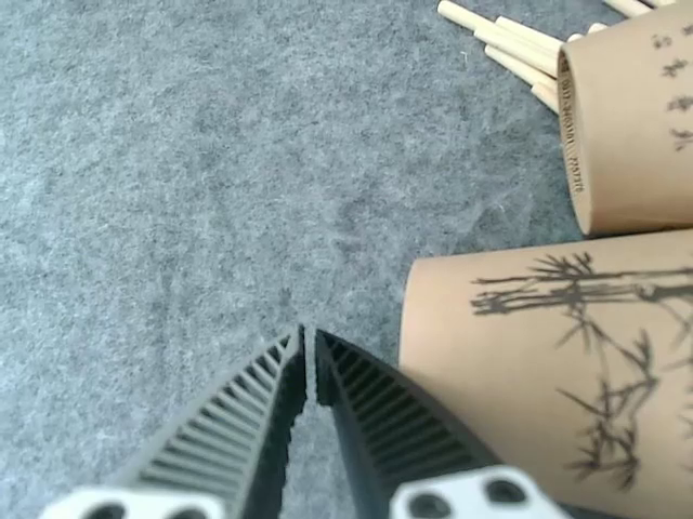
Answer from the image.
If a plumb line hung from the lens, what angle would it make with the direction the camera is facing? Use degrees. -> 22
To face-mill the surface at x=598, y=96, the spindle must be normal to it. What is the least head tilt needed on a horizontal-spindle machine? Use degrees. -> 69
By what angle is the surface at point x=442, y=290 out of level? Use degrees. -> 31
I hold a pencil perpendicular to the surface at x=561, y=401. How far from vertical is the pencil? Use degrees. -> 23
